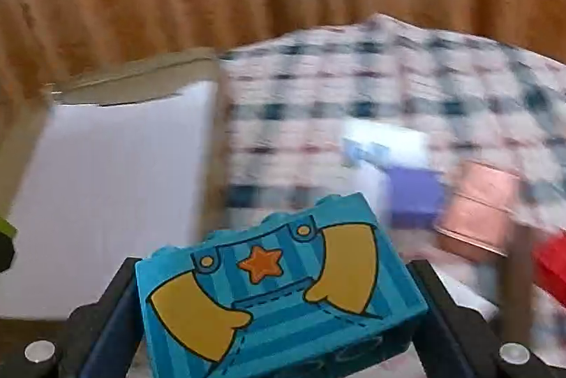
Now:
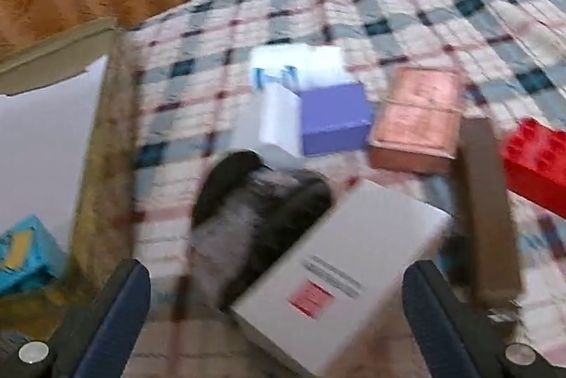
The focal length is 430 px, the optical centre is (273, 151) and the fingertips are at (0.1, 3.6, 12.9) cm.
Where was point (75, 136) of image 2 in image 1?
[177, 165]
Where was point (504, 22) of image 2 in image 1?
[562, 125]
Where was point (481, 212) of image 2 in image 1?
[513, 298]
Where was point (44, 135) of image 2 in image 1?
[139, 153]
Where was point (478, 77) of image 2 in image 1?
[531, 176]
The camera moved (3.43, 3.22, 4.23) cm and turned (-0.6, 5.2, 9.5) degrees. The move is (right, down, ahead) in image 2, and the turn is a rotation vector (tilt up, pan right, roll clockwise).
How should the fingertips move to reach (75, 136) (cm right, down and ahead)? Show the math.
Match in image 1: (177, 165)
Lens distortion: too large to triangulate
Depth: about 29.0 cm
Right of the camera: about -14.5 cm
Down from the camera: about -1.1 cm
Offset = (right, down, depth) - fingertips = (-14.5, -1.1, 29.0) - (0.1, 3.6, 12.9) = (-14.6, -4.7, 16.1) cm
Would closing now pinch that exact spot? no
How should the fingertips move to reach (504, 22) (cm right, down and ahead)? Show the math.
Match in image 1: (562, 125)
Lens distortion: too large to triangulate
Depth: about 27.2 cm
Right of the camera: about 17.0 cm
Down from the camera: about -9.5 cm
Offset = (right, down, depth) - fingertips = (17.0, -9.5, 27.2) - (0.1, 3.6, 12.9) = (16.9, -13.1, 14.3) cm
Would closing now pinch that exact spot? no
